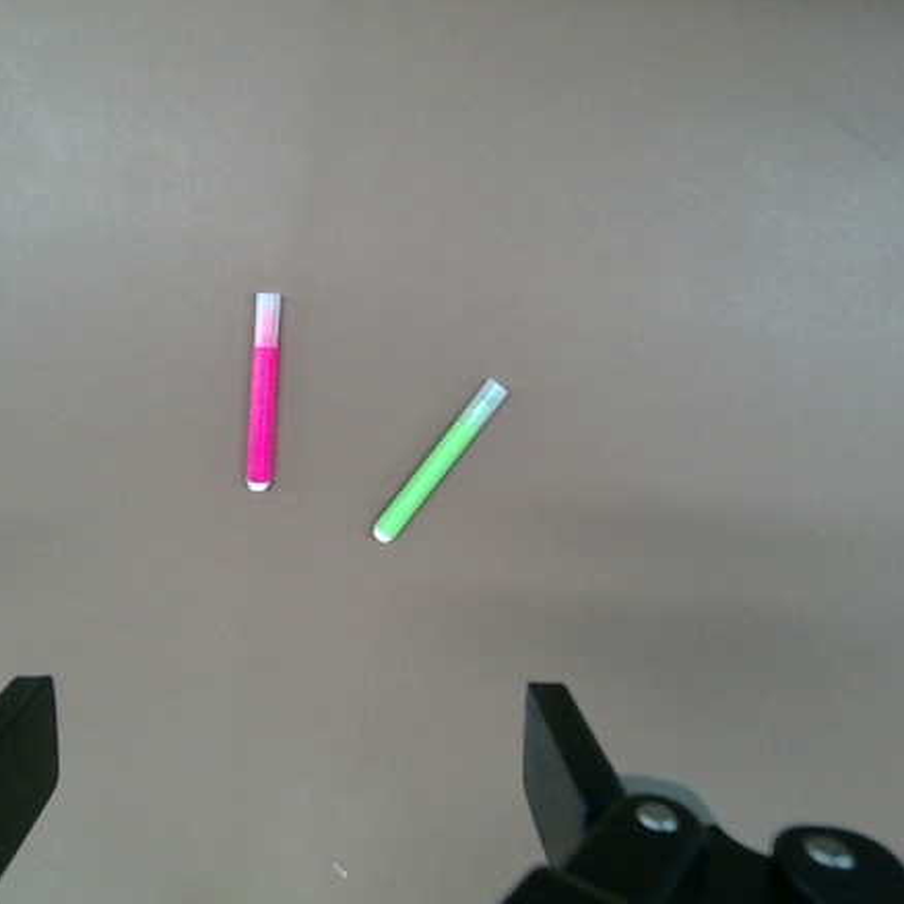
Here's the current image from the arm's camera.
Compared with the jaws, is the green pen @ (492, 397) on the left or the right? right
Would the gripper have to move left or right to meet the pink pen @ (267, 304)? left
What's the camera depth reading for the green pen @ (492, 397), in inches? 20.9 inches
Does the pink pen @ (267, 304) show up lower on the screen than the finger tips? no
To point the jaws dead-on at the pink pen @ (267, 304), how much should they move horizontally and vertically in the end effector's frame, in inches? left: 1.6 inches, then up: 3.5 inches
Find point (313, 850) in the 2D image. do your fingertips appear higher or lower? higher
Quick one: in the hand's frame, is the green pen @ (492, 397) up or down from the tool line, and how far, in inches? up: 1.0 inches
